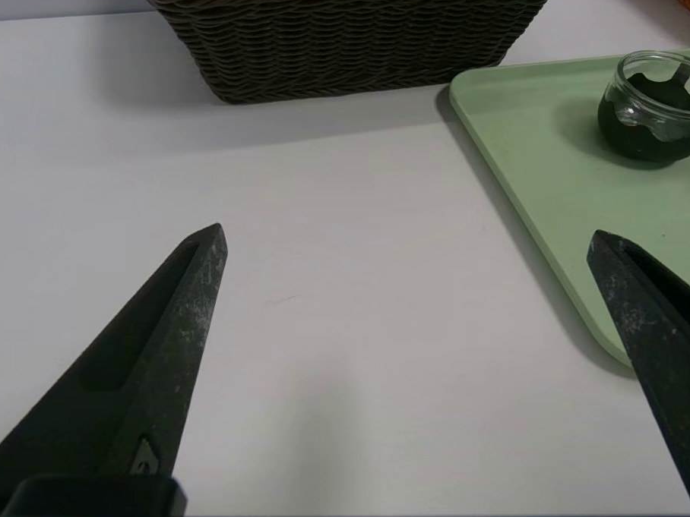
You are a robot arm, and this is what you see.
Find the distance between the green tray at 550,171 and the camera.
I'd estimate 32.9 cm.
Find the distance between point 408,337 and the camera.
I'd estimate 25.1 cm.
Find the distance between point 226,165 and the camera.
I'd estimate 33.0 cm.
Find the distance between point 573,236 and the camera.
I'd estimate 29.2 cm.
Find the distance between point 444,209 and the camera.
I'd estimate 30.8 cm.
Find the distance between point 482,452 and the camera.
I'd estimate 21.5 cm.
